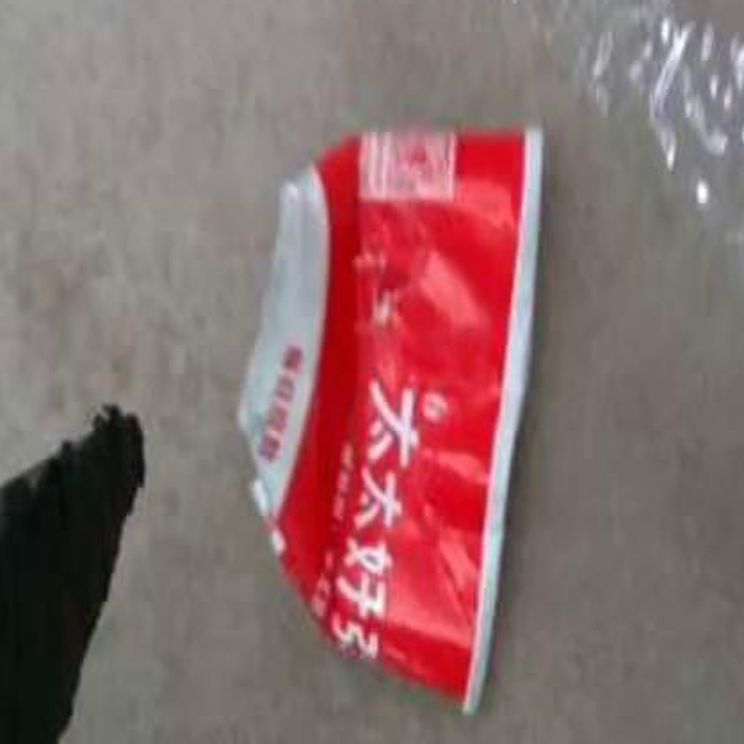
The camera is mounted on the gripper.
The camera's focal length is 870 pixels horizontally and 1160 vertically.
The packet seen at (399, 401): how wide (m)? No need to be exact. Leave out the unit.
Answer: 0.09
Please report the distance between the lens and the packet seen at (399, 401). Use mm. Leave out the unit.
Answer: 318
